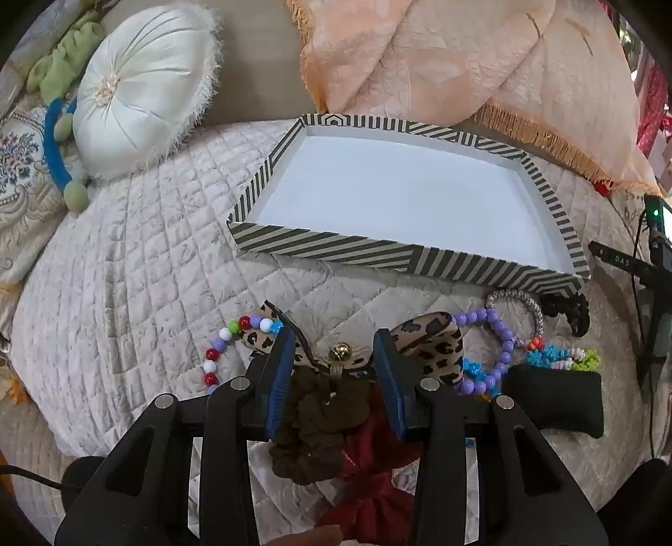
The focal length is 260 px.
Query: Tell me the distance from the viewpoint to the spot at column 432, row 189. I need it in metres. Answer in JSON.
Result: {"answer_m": 0.261}
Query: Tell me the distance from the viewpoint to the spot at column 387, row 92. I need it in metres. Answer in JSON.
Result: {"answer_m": 0.339}
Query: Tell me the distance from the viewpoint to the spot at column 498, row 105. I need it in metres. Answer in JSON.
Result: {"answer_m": 0.290}
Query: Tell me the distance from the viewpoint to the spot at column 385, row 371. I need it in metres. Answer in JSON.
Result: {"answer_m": 0.092}
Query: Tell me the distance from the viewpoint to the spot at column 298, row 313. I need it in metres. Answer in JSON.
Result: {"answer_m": 0.189}
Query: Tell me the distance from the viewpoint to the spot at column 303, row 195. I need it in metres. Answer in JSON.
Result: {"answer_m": 0.259}
